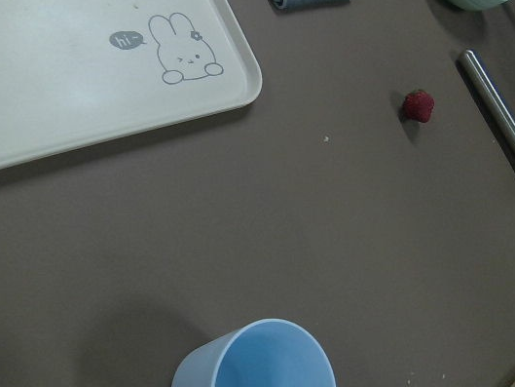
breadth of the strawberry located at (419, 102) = 2.9 centimetres
